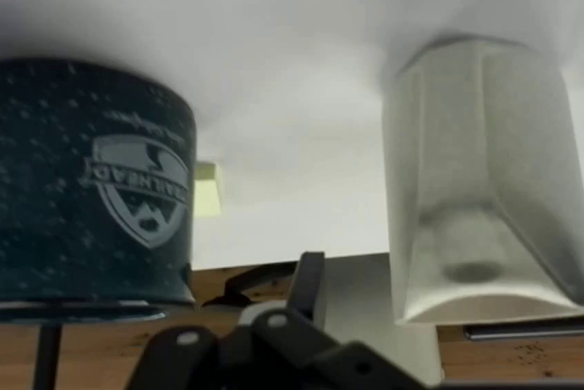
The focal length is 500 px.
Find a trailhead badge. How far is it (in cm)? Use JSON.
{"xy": [136, 171], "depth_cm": 19.0}
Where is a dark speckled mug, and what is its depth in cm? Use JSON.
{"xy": [60, 187], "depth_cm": 17.3}
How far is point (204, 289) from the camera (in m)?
2.295
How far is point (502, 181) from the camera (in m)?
0.149
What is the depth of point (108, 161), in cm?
18.3
